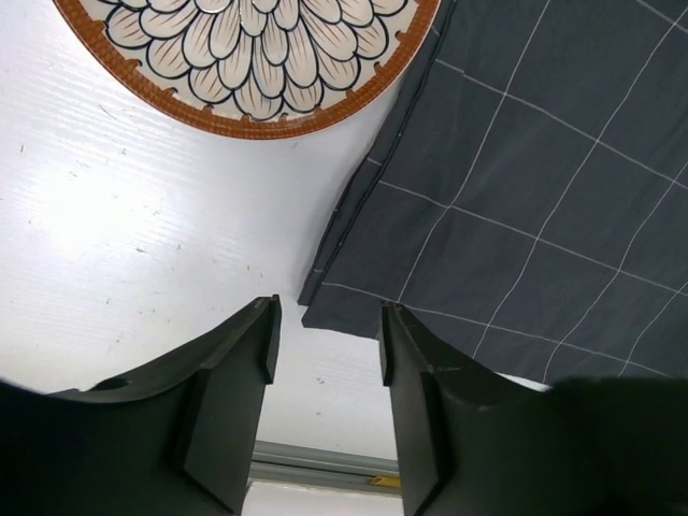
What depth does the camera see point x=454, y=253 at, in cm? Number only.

34.1

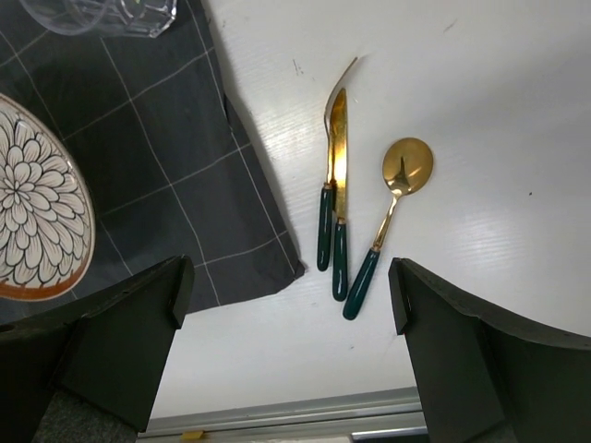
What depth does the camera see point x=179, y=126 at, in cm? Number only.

34.0

